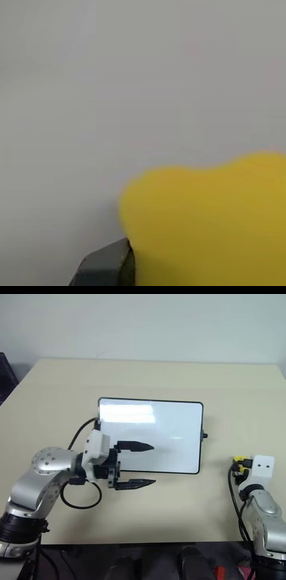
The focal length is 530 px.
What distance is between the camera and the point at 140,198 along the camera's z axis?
3.88 inches

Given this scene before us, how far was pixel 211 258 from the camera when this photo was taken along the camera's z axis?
0.087 meters

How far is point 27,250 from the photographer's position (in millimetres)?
107

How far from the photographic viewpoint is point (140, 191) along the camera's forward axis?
3.92 inches

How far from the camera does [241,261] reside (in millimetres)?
86

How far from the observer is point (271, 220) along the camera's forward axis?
0.091 m

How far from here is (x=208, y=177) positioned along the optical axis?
0.330 ft

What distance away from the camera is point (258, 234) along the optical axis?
0.090 metres

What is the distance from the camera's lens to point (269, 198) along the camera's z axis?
0.096 metres
